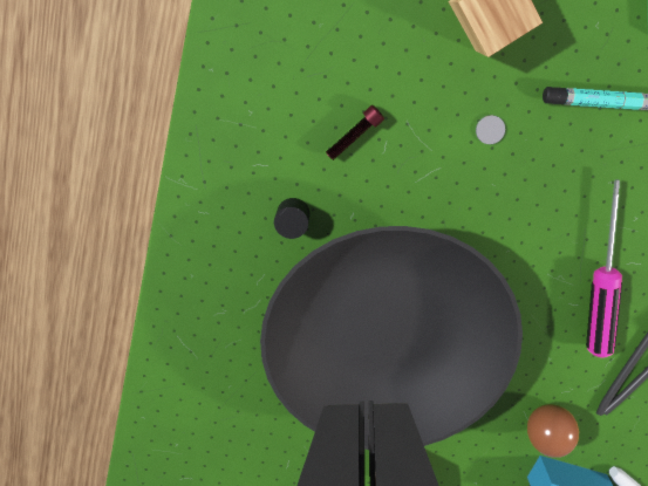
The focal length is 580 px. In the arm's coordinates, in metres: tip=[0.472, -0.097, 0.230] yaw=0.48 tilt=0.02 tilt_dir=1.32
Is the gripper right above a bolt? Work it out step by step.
Bolt: at (356, 131)
Spot straight below the gripper: (354, 138)
Offset right in the picture ≈ 0.001 m
Offset up in the picture ≈ 0.004 m
Picture right, in the arm's axes = (cos(yaw), sin(yaw)) = (cos(0.48), sin(0.48)) = (0.887, 0.462)
Picture up, in the arm's axes = (-sin(yaw), cos(yaw)) = (-0.462, 0.887)
Move = offset right · picture right + offset up · picture up = 0.001 · (0.887, 0.462) + 0.004 · (-0.462, 0.887) = (-0.001, 0.004) m
New position = tip + move = (0.472, -0.097) + (-0.001, 0.004) = (0.471, -0.093) m
Length of the move = √((-0.001)² + 0.004²) = 0.004 m
Lined up (within 0.02 m)? 0.004 < 0.02, so yes
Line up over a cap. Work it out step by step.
Cap: at (292, 218)
Spot straight below the gripper: (354, 138)
Offset right in the picture ≈ -0.042 m
Offset up in the picture ≈ -0.049 m
Picture right, in the arm's axes = (cos(yaw), sin(yaw)) = (cos(0.48), sin(0.48)) = (0.887, 0.462)
Picture up, in the arm's axes = (-sin(yaw), cos(yaw)) = (-0.462, 0.887)
Move = offset right · picture right + offset up · picture up = -0.042 · (0.887, 0.462) + (-0.049) · (-0.462, 0.887) = (-0.015, -0.063) m
New position = tip + move = (0.472, -0.097) + (-0.015, -0.063) = (0.457, -0.160) m
Length of the move = √((-0.015)² + (-0.063)²) = 0.065 m
Lined up already (within 0.02 m)? 0.065 ≥ 0.02, so no
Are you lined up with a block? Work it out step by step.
Block: at (496, 11)
Spot straight below the gripper: (354, 138)
Offset right in the picture ≈ 0.079 m
Offset up in the picture ≈ 0.076 m
Picture right, in the arm's axes = (cos(yaw), sin(yaw)) = (cos(0.48), sin(0.48)) = (0.887, 0.462)
Picture up, in the arm's axes = (-sin(yaw), cos(yaw)) = (-0.462, 0.887)
Move = offset right · picture right + offset up · picture up = 0.079 · (0.887, 0.462) + 0.076 · (-0.462, 0.887) = (0.035, 0.104) m
New position = tip + move = (0.472, -0.097) + (0.035, 0.104) = (0.507, 0.007) m
Length of the move = √(0.035² + 0.104²) = 0.110 m
Lined up (within 0.02 m)? 0.110 ≥ 0.02, so no
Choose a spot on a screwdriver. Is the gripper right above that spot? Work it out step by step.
Screwdriver: at (605, 296)
Spot straight below the gripper: (354, 138)
Offset right in the picture ≈ 0.171 m
Offset up in the picture ≈ -0.114 m
Picture right, in the arm's axes = (cos(yaw), sin(yaw)) = (cos(0.48), sin(0.48)) = (0.887, 0.462)
Picture up, in the arm's axes = (-sin(yaw), cos(yaw)) = (-0.462, 0.887)
Move = offset right · picture right + offset up · picture up = 0.171 · (0.887, 0.462) + (-0.114) · (-0.462, 0.887) = (0.204, -0.022) m
New position = tip + move = (0.472, -0.097) + (0.204, -0.022) = (0.676, -0.119) m
Length of the move = √(0.204² + (-0.022)²) = 0.205 m
Lined up (within 0.02 m)? 0.205 ≥ 0.02, so no
